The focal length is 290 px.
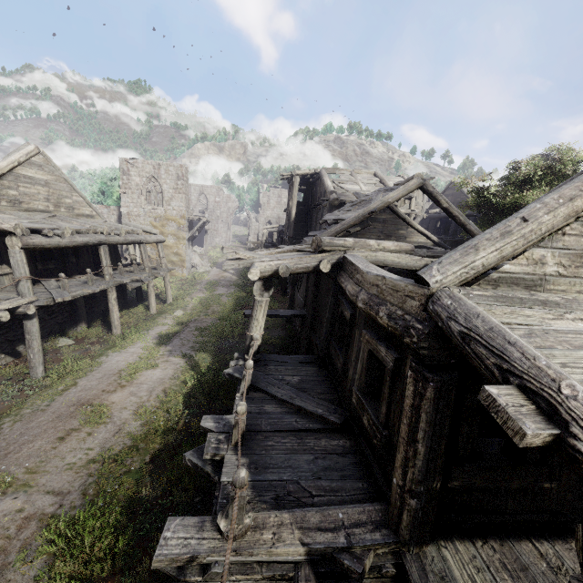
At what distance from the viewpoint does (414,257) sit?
8.12 m

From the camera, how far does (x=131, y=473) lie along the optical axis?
6.64 m

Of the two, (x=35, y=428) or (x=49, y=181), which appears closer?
(x=35, y=428)

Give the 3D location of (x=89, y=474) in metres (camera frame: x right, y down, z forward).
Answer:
(-4.46, 4.04, 6.45)

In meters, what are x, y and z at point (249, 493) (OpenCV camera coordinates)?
(-0.61, 2.91, 4.20)

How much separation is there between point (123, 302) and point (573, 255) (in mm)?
22012

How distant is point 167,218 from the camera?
96.9 ft

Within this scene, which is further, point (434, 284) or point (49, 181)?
point (49, 181)

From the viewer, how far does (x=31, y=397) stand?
9234 mm

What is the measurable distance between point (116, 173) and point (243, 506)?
41239mm

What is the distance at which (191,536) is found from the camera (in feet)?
11.7

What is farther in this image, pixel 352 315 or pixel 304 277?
pixel 304 277

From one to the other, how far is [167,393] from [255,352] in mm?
4052

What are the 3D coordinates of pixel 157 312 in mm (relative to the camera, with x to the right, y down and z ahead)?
(-8880, 1415, 19266)

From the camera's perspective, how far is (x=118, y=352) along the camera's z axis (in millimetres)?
12719

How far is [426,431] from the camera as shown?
3.32m

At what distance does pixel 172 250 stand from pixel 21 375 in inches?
826

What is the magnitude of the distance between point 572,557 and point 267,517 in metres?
3.83

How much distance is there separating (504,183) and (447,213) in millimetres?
6092

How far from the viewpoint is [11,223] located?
9.91 m

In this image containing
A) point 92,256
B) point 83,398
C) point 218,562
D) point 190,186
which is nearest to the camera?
point 218,562

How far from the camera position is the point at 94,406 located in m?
8.81

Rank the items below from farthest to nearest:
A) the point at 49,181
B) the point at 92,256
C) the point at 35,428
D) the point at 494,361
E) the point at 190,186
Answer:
the point at 190,186 > the point at 92,256 > the point at 49,181 > the point at 35,428 > the point at 494,361
